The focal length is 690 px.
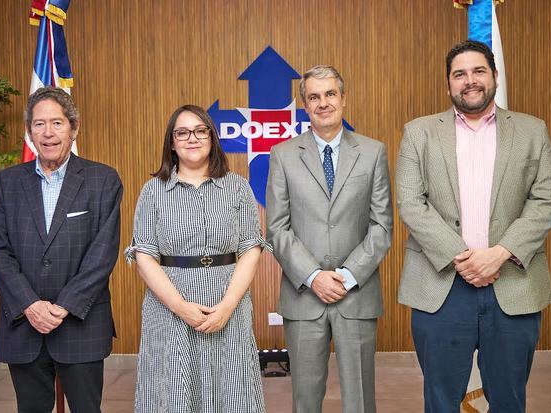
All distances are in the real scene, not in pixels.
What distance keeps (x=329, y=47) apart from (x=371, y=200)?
2.02 metres

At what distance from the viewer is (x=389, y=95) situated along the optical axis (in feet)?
15.0

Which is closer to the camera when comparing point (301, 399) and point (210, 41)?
point (301, 399)

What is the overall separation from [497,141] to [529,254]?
43 centimetres

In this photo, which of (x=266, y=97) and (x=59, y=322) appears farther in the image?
(x=266, y=97)

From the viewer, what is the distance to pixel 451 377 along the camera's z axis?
2.55m

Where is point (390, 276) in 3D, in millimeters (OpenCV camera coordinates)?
(774, 471, 4644)

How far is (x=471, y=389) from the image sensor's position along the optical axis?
3261 millimetres

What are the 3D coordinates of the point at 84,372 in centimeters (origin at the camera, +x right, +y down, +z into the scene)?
(-70, 61, 251)

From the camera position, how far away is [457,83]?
255 centimetres

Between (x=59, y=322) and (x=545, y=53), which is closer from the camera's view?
(x=59, y=322)

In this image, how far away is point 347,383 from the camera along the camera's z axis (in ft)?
8.84

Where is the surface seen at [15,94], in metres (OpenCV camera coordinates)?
(-1.61, -0.70, 4.25)

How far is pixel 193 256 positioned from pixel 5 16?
297 cm

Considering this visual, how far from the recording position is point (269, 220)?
9.22 feet

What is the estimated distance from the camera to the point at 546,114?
4552 mm

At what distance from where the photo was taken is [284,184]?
280 centimetres

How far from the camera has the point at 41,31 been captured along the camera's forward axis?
3.52 meters

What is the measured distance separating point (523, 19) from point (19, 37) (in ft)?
10.9

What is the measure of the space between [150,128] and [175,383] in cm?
252

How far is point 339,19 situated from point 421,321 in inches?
101
